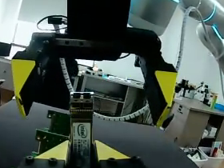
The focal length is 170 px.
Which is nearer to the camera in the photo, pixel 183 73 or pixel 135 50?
pixel 135 50

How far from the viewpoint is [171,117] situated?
5.324 feet

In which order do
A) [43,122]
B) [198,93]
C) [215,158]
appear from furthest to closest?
[198,93] > [215,158] > [43,122]

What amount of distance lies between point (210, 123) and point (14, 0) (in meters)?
4.109

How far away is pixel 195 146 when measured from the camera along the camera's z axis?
1.952 meters

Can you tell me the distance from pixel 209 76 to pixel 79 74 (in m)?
2.561

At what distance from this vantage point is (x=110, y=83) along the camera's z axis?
3.002 m

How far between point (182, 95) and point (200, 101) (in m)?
0.822

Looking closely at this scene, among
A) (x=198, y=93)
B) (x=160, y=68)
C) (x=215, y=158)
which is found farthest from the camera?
(x=198, y=93)

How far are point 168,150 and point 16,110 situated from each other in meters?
0.565

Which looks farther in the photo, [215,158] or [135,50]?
[215,158]

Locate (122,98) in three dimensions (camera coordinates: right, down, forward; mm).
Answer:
(193, 259, 2957)

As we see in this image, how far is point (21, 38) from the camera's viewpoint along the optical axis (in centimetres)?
279.2

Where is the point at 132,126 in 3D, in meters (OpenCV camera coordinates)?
(0.093, 0.182, 0.719)

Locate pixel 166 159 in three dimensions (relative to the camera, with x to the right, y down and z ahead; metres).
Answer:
(0.179, 0.236, 0.478)

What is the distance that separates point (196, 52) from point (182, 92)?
4.579 ft

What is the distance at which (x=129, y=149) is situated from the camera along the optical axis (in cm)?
50.2

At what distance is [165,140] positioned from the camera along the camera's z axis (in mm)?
633

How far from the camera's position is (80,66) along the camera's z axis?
284.4 centimetres

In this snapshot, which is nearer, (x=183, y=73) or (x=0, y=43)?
(x=0, y=43)

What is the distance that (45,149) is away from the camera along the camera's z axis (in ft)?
0.579

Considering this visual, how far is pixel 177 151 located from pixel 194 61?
119.40 inches

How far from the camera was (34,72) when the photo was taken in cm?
12.1
